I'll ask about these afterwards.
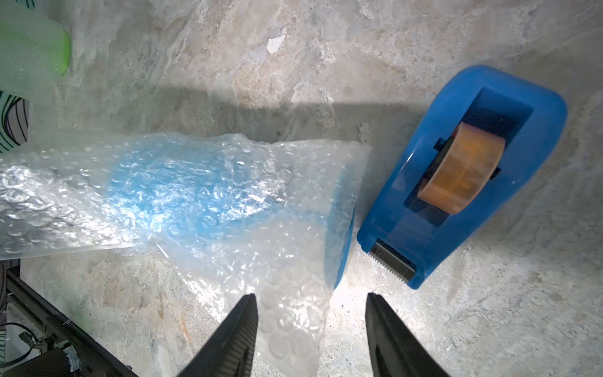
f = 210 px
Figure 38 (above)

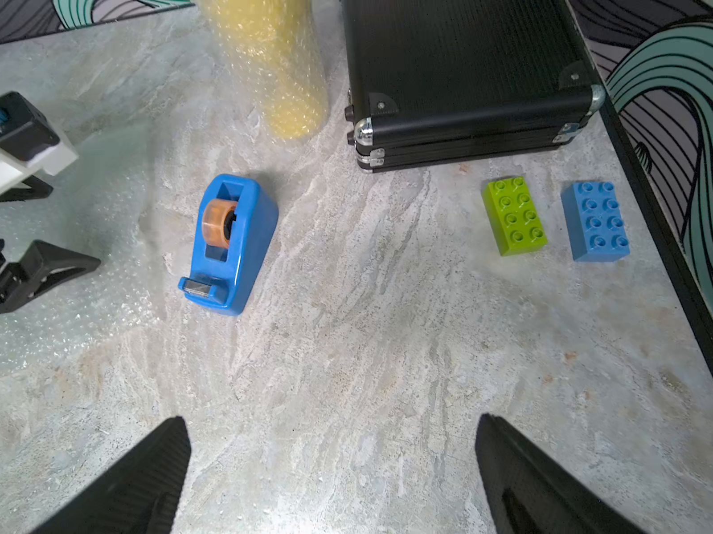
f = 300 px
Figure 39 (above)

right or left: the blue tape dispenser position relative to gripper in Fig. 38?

Right.

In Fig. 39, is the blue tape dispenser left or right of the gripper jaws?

Left.

